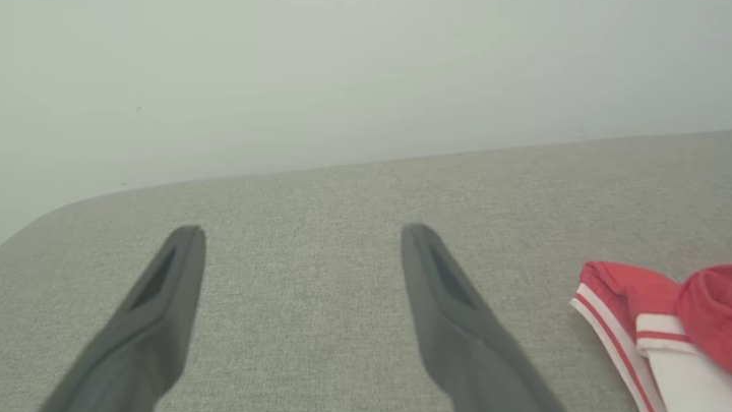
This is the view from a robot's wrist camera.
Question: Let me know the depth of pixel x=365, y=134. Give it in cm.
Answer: It's roughly 67.8 cm from the lens.

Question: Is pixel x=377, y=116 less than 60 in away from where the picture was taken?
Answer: Yes.

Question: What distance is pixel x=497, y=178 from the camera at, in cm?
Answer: Close to 44.1 cm.

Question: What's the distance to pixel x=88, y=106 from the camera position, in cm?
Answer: Approximately 66.4 cm.

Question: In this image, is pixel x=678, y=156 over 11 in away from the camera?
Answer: Yes.

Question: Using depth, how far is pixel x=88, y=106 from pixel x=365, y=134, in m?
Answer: Estimated: 0.390 m.

